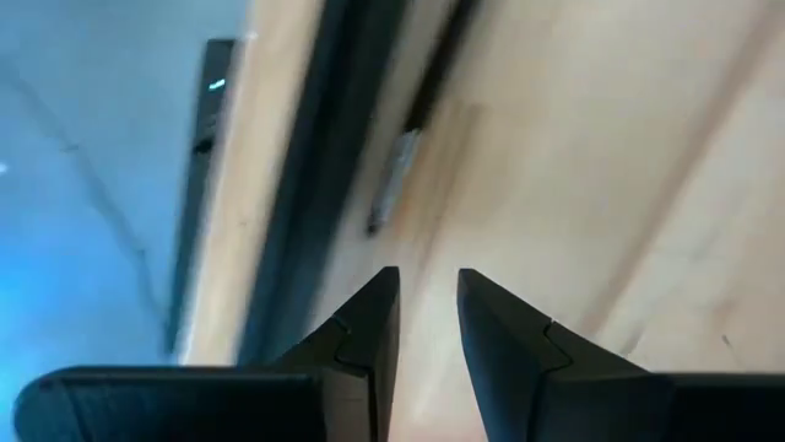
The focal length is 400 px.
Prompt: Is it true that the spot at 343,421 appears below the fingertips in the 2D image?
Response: yes

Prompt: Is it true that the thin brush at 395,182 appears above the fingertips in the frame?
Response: yes

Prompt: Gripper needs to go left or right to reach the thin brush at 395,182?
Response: left

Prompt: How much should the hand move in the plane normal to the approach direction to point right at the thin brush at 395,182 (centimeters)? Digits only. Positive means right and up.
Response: -1.0, 2.6

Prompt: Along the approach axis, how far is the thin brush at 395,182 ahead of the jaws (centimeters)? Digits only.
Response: 2.1

